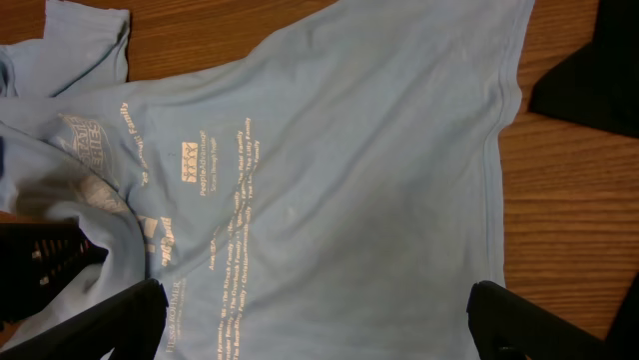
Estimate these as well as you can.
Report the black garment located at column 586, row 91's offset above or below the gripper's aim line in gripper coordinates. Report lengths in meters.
Shift 0.026m up.
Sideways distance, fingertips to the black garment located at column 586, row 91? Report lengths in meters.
Best guess: 0.223m right.
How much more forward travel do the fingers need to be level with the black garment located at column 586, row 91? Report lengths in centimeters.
Roughly 20.3cm.
